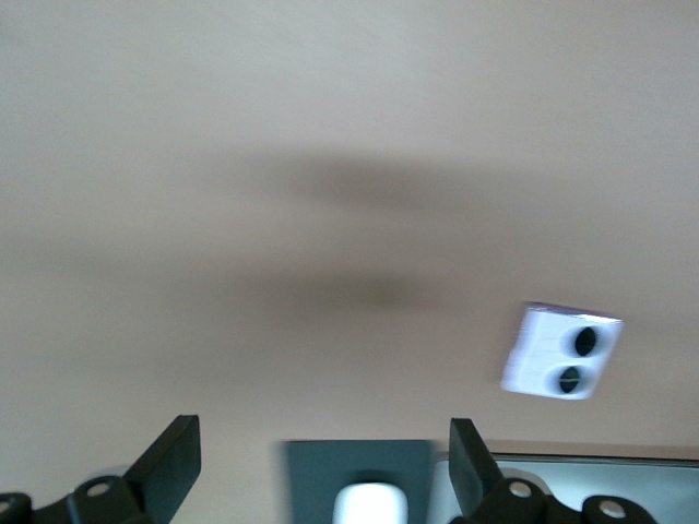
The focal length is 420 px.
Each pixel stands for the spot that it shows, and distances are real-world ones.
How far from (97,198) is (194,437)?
0.890ft

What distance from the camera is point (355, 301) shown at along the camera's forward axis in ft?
1.22

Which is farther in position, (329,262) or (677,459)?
(677,459)

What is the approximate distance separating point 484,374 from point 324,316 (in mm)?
161

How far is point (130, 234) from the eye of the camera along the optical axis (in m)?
0.35

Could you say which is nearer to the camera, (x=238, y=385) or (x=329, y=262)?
(x=329, y=262)

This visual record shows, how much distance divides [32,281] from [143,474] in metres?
0.34

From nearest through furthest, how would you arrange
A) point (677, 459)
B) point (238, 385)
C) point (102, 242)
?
point (102, 242) < point (238, 385) < point (677, 459)

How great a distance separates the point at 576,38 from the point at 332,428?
0.39 metres

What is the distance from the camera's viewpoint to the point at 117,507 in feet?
0.32

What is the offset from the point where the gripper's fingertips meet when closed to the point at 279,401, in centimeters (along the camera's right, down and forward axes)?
(-6.1, 6.8, 24.6)

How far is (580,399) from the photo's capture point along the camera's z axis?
0.41 metres

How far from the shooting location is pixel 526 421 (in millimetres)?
418

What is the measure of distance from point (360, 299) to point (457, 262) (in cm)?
8.8

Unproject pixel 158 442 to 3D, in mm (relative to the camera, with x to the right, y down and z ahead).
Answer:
(-60, 54, 129)

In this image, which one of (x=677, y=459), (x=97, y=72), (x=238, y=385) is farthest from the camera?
(x=677, y=459)

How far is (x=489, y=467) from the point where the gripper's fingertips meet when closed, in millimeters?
69

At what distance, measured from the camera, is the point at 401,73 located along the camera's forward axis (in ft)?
1.00

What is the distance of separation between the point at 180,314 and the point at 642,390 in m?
0.44

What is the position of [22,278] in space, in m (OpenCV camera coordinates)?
(-0.289, 0.011, 0.366)

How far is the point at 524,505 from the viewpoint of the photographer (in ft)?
0.32

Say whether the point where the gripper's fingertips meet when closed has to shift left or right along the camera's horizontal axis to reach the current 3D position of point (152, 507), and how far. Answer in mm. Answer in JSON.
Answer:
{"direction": "left", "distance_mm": 45}

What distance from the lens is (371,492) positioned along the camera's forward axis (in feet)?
1.42

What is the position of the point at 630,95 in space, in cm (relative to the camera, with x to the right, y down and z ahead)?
(20.4, -12.6, 30.8)

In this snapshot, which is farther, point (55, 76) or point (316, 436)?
point (316, 436)

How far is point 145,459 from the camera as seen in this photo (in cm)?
12.0

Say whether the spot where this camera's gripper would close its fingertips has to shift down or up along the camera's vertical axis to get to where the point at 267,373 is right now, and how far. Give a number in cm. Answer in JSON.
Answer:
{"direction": "down", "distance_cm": 3.9}
